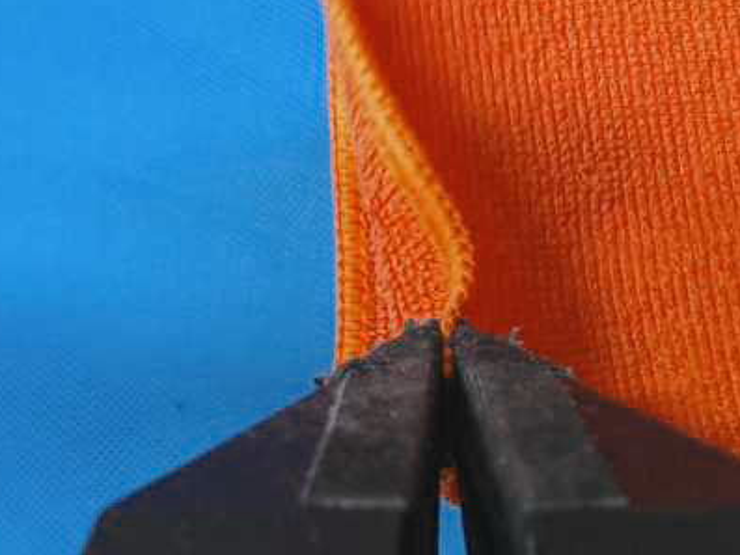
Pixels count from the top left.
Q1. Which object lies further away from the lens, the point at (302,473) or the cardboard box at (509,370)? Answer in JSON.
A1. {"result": null}

Q2. What depth would a depth sensor at the camera report for the towel at (698,103)? Give it in metres. Answer in JSON.
A2. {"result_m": 0.184}

Q3. Range to the point at (334,431)? Give it in metres. Answer in JSON.
A3. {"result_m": 0.107}

